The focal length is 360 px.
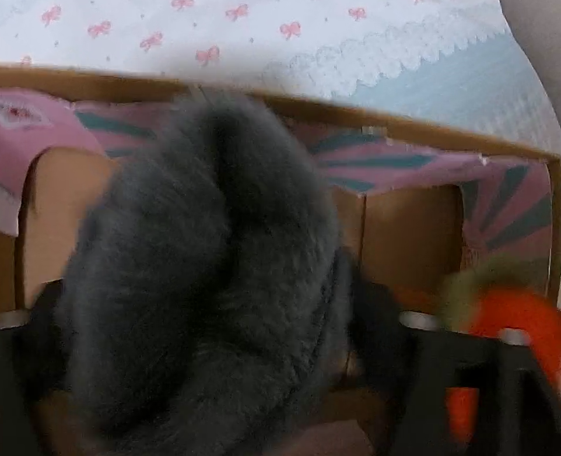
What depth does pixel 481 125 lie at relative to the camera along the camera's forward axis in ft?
0.91

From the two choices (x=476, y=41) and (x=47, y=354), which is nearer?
(x=47, y=354)

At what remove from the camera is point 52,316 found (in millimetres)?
77

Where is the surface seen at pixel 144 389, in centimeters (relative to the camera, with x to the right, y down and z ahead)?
(-2.8, 3.7, 7.0)

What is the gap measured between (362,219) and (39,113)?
201 mm

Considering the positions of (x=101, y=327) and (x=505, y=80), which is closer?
(x=101, y=327)

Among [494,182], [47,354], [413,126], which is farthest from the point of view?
[494,182]

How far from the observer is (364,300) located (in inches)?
3.86

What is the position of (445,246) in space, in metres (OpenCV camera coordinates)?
(0.131, 0.020, 0.264)

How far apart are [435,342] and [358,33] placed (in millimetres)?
234

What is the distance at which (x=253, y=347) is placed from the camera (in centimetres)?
7.7

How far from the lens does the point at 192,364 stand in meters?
0.07

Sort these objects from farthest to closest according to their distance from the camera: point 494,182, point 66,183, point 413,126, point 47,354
point 494,182 → point 66,183 → point 413,126 → point 47,354

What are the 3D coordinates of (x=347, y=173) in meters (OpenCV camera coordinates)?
(0.037, -0.029, 0.192)

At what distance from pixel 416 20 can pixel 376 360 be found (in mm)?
280

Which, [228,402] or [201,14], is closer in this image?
[228,402]

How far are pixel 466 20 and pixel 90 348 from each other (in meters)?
0.37

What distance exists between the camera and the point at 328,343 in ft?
0.29

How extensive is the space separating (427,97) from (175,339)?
26.4 cm

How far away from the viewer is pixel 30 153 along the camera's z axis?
6.37 inches

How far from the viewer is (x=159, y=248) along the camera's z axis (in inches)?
2.94

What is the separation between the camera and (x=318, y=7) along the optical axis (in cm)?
22.9

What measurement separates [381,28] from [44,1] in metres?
0.26
